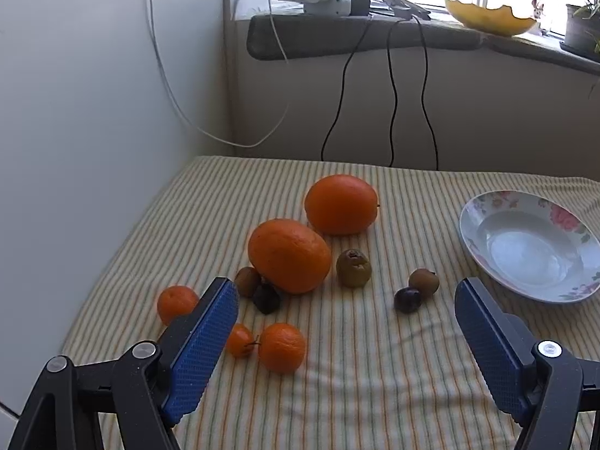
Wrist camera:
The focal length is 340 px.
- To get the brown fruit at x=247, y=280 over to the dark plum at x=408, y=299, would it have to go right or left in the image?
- right
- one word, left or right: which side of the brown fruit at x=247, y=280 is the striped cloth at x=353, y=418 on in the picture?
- right
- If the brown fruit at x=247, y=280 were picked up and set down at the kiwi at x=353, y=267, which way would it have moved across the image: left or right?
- right
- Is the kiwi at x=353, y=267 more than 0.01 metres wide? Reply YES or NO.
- YES
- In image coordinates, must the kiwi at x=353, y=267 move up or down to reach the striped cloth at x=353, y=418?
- down
